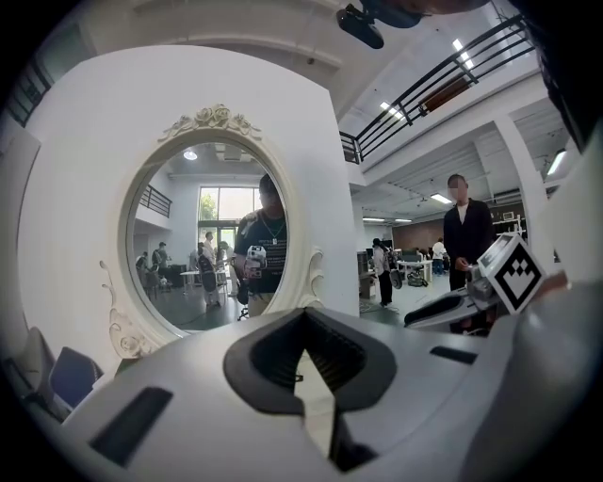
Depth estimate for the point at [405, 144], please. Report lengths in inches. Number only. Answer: 68.1
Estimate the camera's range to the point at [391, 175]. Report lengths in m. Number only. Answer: 2.252
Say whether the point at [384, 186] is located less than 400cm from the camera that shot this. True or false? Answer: true
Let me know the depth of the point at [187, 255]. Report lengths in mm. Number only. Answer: 309
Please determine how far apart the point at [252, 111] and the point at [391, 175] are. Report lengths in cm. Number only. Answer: 275.2
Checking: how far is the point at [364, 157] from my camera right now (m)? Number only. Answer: 2.659
